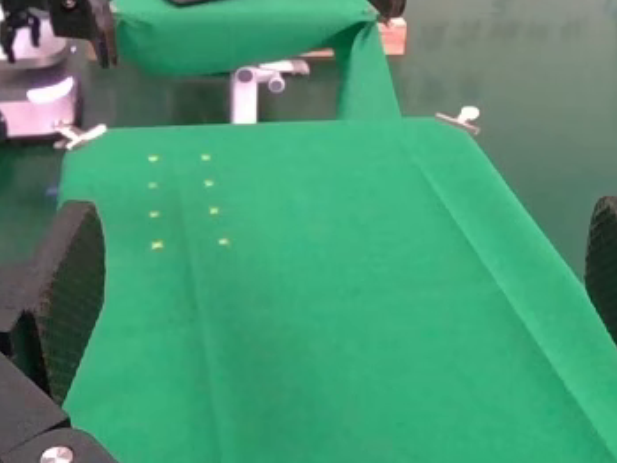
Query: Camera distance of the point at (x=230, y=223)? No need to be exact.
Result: Along the camera's viewing axis, the point at (x=230, y=223) is 88 cm out.
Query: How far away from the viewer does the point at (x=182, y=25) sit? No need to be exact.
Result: The distance between the lens and the point at (x=182, y=25) is 147 cm.
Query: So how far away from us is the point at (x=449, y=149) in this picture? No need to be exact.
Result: In camera coordinates, the point at (x=449, y=149) has a depth of 102 cm.
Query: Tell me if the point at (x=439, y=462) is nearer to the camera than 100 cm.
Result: Yep.
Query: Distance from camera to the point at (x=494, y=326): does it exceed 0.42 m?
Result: Yep.
